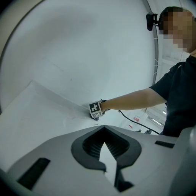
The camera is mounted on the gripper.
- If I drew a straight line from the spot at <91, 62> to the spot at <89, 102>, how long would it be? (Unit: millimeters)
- ~297mm
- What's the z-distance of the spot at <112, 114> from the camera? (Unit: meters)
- ~0.814m
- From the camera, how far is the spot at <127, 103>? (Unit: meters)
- ~0.268m
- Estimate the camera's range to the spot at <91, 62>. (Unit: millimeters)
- ~351mm
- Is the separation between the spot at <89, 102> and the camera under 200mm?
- No
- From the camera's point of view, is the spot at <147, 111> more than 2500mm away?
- Yes
